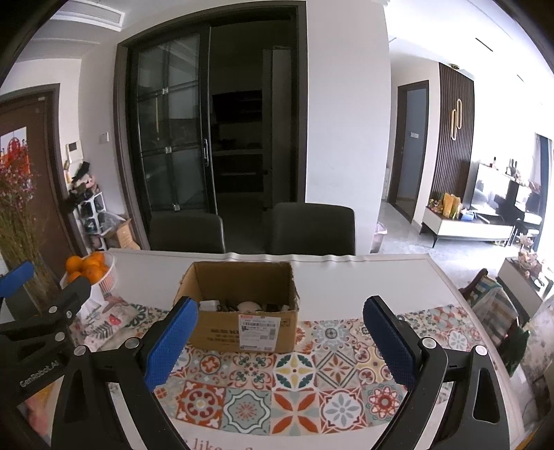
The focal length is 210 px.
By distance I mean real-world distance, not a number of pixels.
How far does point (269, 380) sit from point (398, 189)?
3.948 m

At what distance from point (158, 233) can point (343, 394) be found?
35.67 inches

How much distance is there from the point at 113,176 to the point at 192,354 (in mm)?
1861

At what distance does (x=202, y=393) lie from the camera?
0.333 m

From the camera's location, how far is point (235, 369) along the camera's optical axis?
0.392 metres

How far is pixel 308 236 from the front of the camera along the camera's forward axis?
0.926 meters

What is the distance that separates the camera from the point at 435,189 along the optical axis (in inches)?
86.36

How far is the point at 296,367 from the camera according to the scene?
40.2 cm

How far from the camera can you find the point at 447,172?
2053 mm

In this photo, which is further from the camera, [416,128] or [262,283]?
[416,128]

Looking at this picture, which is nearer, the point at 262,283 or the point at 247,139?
the point at 262,283

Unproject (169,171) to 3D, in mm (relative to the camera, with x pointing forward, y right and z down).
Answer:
(1565, -928, -567)

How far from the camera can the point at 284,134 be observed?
1521 millimetres

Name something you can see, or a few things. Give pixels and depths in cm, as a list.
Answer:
- tiled-pattern cloth [294, 374]: 38.6 cm

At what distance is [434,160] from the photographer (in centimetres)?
206.6

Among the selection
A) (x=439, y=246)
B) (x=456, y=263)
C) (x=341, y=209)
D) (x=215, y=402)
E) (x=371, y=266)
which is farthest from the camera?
(x=439, y=246)

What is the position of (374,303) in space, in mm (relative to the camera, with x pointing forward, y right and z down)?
(102, 50, 34)

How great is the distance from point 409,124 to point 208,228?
12.490 feet
